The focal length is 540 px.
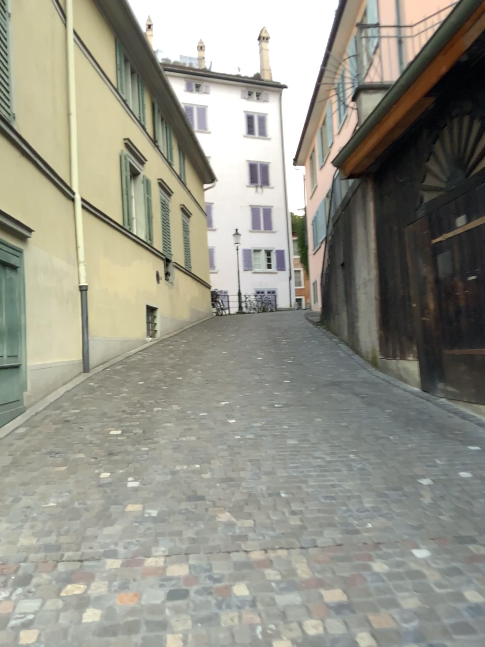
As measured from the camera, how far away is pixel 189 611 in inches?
90.4

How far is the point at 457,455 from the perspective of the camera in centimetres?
428

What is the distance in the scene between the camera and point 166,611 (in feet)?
7.54

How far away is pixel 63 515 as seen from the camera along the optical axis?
10.6 ft

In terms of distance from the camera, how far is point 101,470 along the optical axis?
4016mm

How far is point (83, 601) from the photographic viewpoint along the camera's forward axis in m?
2.37

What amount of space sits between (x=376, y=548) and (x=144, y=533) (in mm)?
1265

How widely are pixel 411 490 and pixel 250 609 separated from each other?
1.68 meters

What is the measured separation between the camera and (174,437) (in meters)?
4.88

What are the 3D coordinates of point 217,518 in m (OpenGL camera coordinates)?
(-0.16, -1.17, -3.19)

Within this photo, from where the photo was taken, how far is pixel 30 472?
3.98 m

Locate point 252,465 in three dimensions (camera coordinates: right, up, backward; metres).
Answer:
(0.07, -1.11, -4.13)

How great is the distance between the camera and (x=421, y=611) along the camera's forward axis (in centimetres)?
226

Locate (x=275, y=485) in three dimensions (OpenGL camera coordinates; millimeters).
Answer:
(220, -1132, -3709)
